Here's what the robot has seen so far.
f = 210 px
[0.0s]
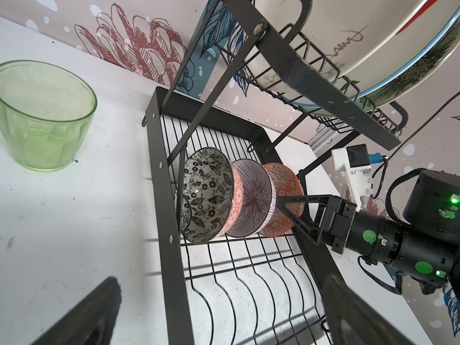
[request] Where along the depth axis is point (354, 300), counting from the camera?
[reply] I'd say 0.078 m.
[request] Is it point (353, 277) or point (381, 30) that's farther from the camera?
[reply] I think point (353, 277).
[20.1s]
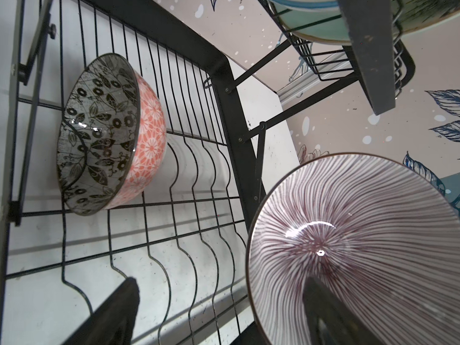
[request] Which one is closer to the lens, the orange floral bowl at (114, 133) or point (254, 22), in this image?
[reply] That's the orange floral bowl at (114, 133).
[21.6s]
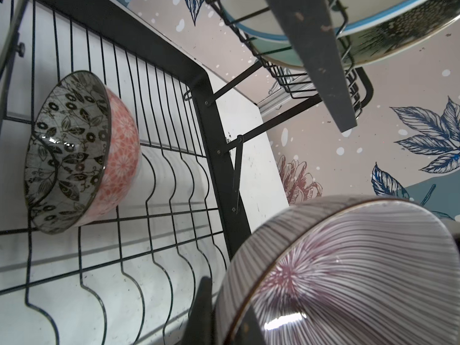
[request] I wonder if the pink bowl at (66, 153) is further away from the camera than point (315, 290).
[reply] yes
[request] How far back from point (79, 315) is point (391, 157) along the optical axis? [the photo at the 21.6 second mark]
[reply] Depth difference is 0.424 m.
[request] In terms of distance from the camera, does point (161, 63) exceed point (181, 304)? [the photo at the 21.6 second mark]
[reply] yes
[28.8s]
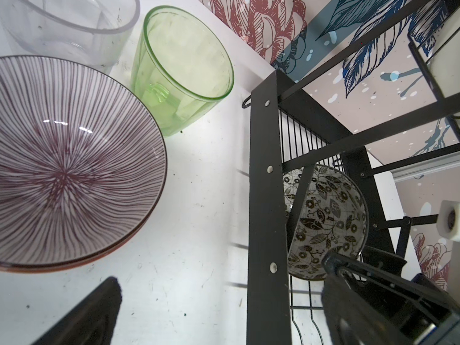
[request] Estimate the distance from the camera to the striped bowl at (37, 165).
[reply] 0.131 m from the camera.
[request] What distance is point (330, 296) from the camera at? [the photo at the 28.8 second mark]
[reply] Approximately 0.090 m.
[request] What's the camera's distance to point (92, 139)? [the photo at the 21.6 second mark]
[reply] Roughly 0.202 m from the viewpoint.
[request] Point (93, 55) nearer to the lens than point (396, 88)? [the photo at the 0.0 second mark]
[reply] no
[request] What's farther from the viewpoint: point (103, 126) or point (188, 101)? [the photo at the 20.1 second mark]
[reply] Point (188, 101) is the farther one.
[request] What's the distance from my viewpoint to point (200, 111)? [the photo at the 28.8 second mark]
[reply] Roughly 0.174 m.
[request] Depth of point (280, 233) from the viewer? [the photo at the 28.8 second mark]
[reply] Depth: 0.198 m.
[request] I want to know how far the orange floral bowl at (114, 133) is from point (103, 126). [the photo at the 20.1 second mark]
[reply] About 0.011 m, straight-line.
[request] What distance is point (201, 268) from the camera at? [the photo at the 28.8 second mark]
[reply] I'd estimate 0.212 m.
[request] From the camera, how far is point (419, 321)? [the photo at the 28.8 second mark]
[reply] Roughly 0.156 m.
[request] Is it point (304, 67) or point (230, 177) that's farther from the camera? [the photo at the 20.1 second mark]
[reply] Point (304, 67) sits farther back.
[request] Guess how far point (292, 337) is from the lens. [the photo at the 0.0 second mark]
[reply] Estimated at 0.283 m.
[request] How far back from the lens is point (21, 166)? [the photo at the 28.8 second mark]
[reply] Close to 0.124 m.
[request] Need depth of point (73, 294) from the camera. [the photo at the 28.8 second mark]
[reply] I'd say 0.144 m.
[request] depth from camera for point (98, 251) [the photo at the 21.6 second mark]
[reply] Roughly 0.206 m.
